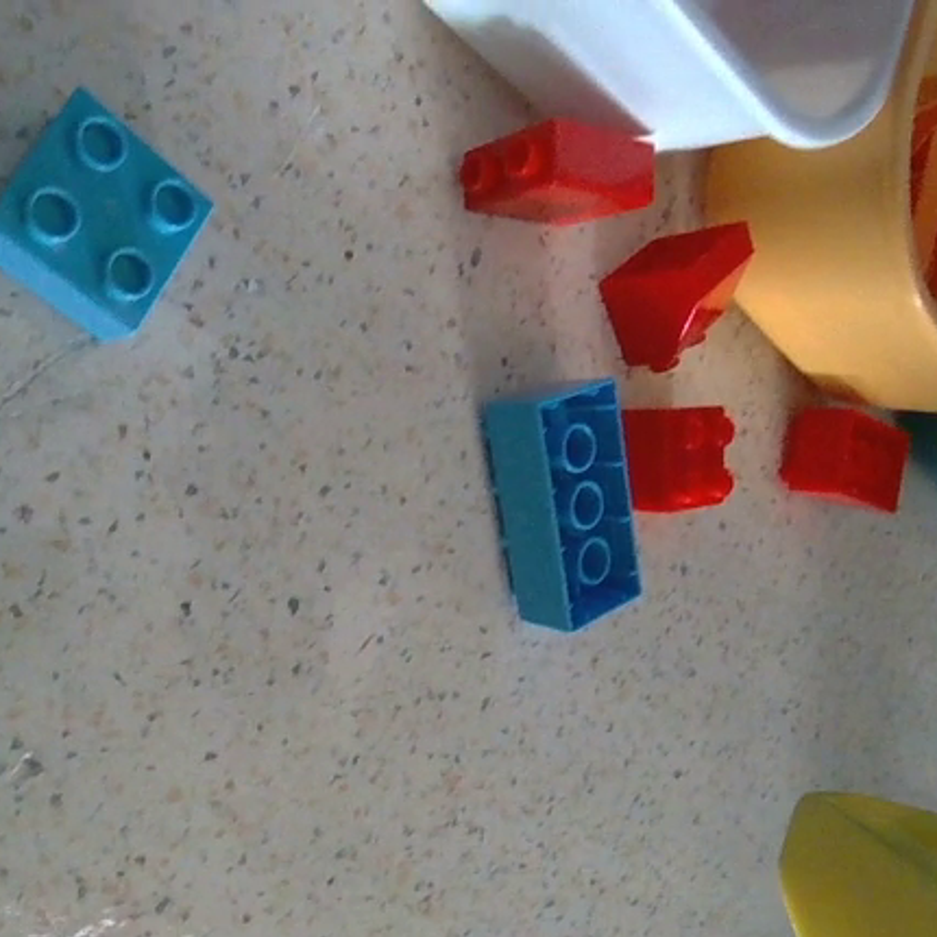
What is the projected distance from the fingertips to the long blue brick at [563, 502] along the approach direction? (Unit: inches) approximately 5.4 in
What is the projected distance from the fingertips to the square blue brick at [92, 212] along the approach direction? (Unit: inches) approximately 3.6 in
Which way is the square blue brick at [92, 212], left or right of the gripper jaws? left
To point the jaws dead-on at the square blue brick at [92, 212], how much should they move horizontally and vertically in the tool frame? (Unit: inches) left 1.9 in; up 2.1 in
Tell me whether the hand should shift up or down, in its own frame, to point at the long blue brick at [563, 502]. down
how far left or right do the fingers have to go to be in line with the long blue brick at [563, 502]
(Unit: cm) right 5.3 cm
